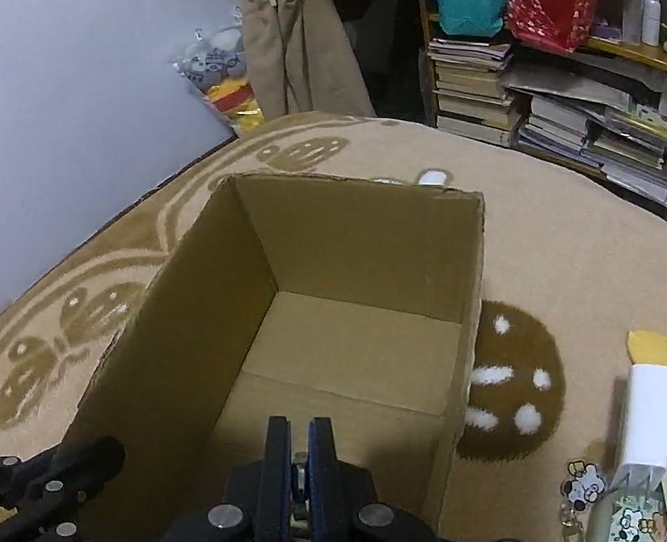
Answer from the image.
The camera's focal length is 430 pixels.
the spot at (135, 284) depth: 39cm
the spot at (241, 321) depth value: 27cm
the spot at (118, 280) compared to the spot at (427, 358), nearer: The spot at (427, 358)
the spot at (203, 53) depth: 106cm
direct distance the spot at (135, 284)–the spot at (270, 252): 18cm
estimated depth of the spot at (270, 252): 28cm
